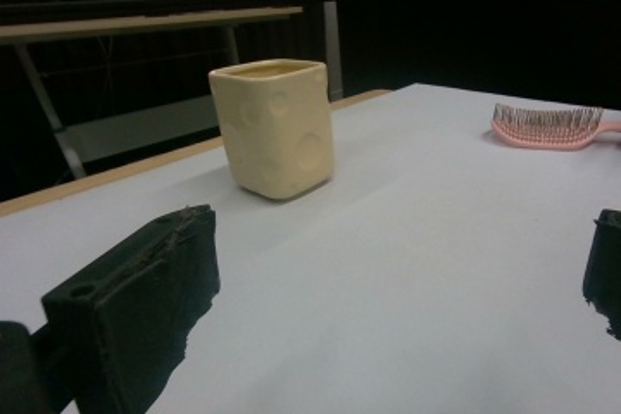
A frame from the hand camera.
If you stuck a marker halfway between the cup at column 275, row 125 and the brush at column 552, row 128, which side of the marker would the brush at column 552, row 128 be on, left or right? right
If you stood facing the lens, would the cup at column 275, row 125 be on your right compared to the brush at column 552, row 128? yes
